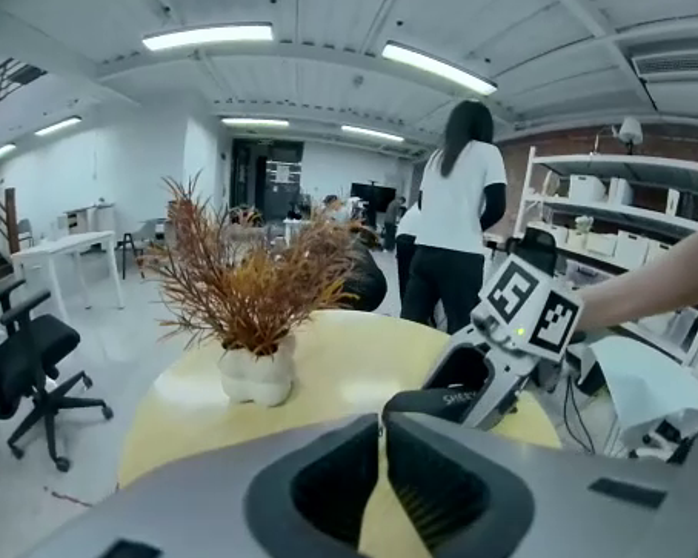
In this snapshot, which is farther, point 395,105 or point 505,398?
point 395,105

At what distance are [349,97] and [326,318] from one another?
4.185 m

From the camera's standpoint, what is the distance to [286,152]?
4.973m

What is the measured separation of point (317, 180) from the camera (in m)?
5.046

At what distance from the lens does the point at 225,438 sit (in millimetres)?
211

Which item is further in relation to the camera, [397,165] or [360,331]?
[397,165]

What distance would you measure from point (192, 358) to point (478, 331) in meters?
0.424

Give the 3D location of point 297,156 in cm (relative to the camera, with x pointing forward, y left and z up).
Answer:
(497.3, 119.8, 276.8)

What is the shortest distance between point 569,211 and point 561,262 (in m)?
0.620

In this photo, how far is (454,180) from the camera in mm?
885

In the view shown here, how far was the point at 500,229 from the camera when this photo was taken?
3055mm

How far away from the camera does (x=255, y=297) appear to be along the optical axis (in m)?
0.221

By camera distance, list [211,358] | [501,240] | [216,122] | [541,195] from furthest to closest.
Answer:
[216,122], [501,240], [541,195], [211,358]

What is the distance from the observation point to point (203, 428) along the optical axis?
8.63 inches

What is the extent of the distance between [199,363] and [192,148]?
4461mm

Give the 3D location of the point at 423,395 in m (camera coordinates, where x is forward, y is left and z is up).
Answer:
(0.216, -0.077, -0.124)

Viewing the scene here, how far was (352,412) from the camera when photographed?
0.268 meters

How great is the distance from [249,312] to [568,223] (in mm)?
2925

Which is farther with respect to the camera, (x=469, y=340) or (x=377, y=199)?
(x=377, y=199)

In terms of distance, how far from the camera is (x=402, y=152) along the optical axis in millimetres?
4860

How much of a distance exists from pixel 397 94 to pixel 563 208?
9.390ft

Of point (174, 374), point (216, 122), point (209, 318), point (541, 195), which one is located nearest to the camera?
point (209, 318)

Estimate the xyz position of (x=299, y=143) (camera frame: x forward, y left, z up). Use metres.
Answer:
(4.923, 1.177, 3.054)
